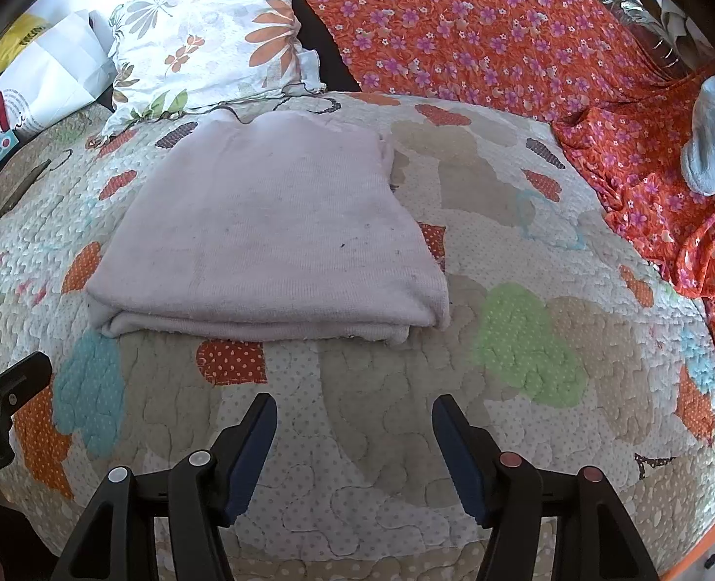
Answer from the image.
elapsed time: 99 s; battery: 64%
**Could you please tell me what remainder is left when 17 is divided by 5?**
Dividing 17 by 5 leaves a remainder of 2.

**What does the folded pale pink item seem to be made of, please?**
Soft knitted fabric

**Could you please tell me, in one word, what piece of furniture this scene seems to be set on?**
Bed

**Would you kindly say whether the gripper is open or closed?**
It is open

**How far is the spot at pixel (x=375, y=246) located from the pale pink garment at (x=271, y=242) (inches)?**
2.2 inches

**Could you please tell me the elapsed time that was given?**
99 seconds

